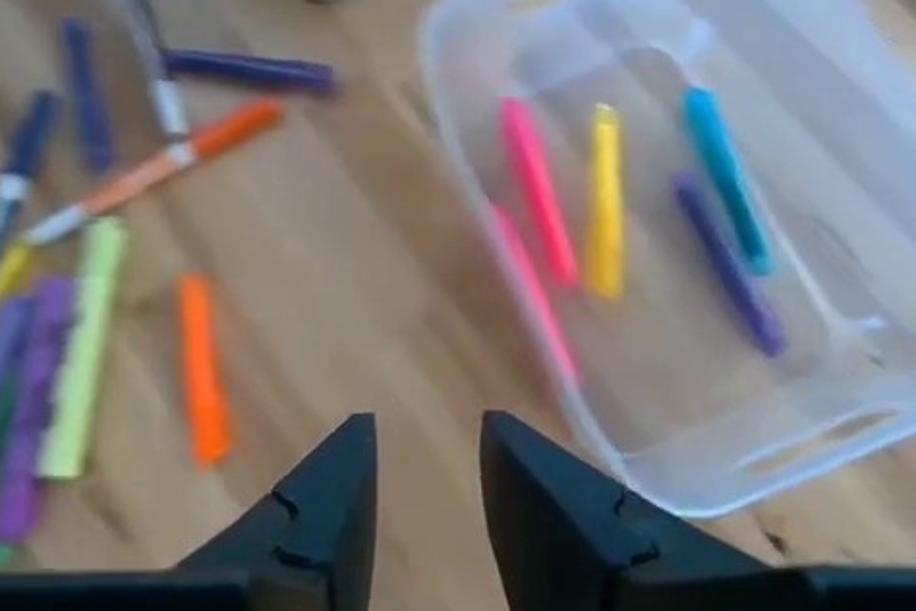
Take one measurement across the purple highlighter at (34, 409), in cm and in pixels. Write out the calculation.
Actual size ≈ 12.0 cm
Edges: (8, 541), (60, 280)
Apparent size = √((60 − 8)² + (541 − 280)²) = 266 px
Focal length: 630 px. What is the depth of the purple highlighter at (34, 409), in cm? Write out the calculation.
Distance from the camera = focal length × actual size ÷ apparent size = 630 × 12.0 ÷ 266 = 28.4 cm
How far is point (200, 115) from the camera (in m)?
0.31
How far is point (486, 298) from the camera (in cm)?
28.5
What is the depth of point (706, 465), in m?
0.27
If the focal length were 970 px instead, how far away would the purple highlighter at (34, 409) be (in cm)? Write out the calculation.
Distance from the camera = focal length × actual size ÷ apparent size = 970 × 12.0 ÷ 266 = 43.8 cm
